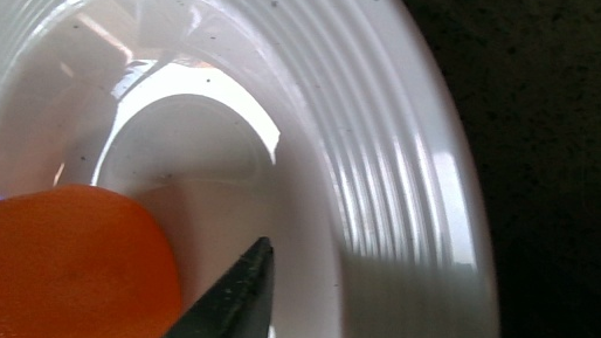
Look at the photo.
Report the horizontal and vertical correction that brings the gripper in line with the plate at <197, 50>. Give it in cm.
left by 5.1cm, up by 2.8cm
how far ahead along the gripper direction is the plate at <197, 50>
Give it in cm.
about 5.1cm
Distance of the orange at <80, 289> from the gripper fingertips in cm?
about 7.7cm
